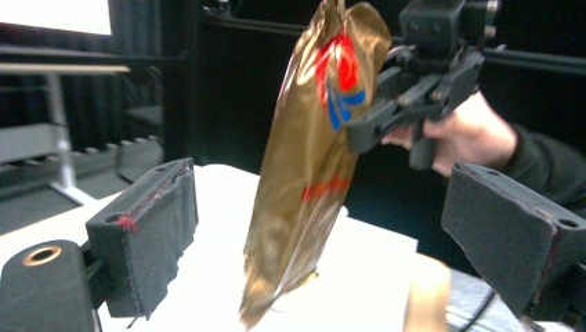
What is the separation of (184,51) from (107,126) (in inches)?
48.27

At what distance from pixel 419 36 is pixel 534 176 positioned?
7.23 inches

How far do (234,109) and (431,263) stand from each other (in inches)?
44.48

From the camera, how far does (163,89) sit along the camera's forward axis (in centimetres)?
142.6

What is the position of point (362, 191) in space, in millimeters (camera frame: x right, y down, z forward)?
(237, 86, 1025)

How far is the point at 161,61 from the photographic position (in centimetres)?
129.6

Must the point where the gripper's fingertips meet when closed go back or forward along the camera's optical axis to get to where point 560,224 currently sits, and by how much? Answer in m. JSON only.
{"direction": "back", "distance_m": 0.053}

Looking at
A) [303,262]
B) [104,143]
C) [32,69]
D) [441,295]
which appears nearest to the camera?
[303,262]

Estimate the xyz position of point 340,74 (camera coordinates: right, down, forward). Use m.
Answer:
(0.026, -0.050, 0.163)

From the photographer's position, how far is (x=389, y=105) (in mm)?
198

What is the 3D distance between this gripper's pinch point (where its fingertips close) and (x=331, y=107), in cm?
6.7

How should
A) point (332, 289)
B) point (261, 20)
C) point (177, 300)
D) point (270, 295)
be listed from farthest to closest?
point (261, 20)
point (332, 289)
point (177, 300)
point (270, 295)

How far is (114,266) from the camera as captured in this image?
67mm

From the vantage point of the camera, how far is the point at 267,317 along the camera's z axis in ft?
1.107

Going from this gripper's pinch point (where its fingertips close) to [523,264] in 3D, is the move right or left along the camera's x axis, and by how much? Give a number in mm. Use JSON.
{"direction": "right", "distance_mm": 43}

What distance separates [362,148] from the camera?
19.6 centimetres

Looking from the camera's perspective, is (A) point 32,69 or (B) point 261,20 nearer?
(A) point 32,69

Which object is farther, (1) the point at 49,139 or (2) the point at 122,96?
(2) the point at 122,96

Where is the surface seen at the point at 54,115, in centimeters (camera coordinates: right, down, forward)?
(-116.1, -24.7, 144.7)

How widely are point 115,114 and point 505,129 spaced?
2534 millimetres

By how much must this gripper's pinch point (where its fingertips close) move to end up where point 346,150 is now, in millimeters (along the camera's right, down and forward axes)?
(25, -18, 82)

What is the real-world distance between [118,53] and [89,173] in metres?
0.889

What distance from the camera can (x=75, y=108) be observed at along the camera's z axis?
6.595 ft

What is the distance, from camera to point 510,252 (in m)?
0.072

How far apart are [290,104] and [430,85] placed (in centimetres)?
11.4

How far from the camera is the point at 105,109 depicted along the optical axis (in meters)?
2.189

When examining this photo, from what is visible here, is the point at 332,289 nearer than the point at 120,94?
Yes
